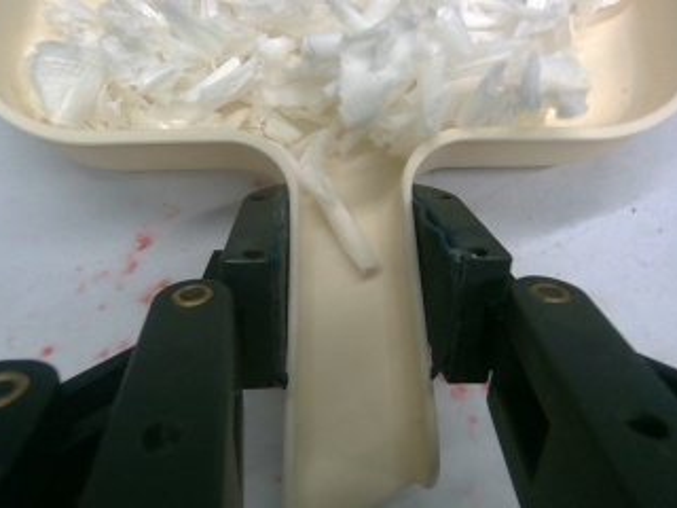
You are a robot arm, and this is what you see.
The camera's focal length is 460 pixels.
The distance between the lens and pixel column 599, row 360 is 57 mm.
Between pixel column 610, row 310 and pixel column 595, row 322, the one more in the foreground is pixel column 595, row 322.
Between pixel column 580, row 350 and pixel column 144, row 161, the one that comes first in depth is pixel column 580, row 350.
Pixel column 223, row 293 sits 67 mm from the camera.
